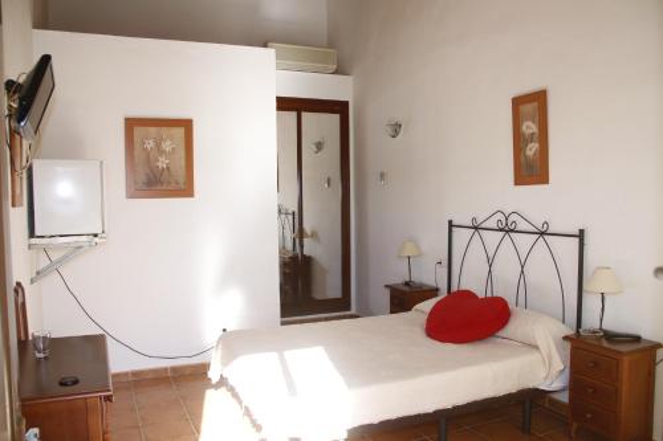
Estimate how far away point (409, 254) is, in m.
4.559
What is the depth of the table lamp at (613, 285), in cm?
278.1
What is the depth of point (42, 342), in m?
2.238
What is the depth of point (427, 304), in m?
3.895
